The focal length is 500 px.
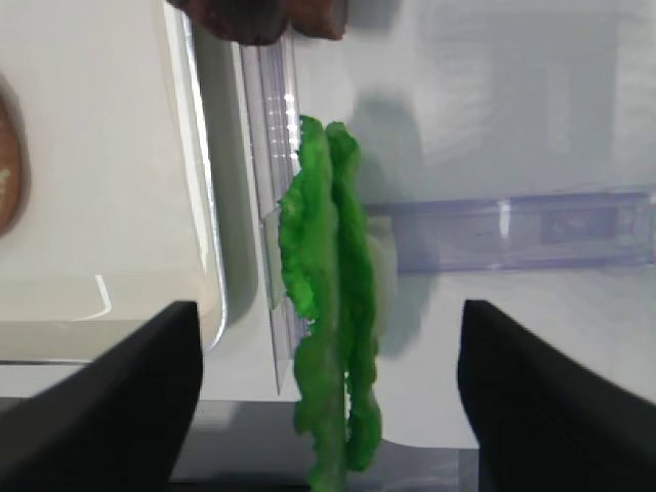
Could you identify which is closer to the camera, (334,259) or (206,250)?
(334,259)

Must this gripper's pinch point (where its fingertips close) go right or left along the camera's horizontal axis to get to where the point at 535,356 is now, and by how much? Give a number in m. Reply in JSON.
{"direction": "right", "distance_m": 0.037}

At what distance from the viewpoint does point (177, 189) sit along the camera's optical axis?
9.20 inches

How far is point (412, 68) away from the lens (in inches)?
8.16

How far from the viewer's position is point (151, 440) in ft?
0.302

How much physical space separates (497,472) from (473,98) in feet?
0.496

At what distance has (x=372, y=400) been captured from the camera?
144mm

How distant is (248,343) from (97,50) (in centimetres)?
15.3

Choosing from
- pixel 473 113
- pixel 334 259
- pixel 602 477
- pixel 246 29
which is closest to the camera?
pixel 602 477

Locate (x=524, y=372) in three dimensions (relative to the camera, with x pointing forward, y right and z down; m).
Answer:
(0.087, 0.033, 0.024)

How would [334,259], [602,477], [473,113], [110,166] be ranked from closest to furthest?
[602,477]
[334,259]
[473,113]
[110,166]

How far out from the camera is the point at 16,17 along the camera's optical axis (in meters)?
0.220

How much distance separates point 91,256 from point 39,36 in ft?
0.336

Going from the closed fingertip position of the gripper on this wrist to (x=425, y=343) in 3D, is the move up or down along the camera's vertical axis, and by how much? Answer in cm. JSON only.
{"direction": "down", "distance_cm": 3.0}

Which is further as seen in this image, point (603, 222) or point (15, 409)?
point (603, 222)

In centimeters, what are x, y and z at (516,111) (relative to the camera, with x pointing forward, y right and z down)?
(20.7, 7.6, -4.9)

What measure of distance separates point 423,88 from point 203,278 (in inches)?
5.34

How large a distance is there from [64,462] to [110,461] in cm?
1.4

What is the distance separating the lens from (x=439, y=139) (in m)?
0.214

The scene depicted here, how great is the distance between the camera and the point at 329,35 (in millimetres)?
149

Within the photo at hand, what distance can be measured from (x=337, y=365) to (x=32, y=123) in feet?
0.645

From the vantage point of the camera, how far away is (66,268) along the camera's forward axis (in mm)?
252

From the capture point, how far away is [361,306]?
0.431 ft

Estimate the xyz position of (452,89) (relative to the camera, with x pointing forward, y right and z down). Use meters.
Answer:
(0.208, 0.050, -0.058)

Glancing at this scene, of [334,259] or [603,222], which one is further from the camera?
[603,222]

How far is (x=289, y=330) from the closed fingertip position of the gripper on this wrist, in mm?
131

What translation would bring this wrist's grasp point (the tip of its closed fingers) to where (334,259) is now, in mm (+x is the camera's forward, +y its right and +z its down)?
(0, 1, -18)
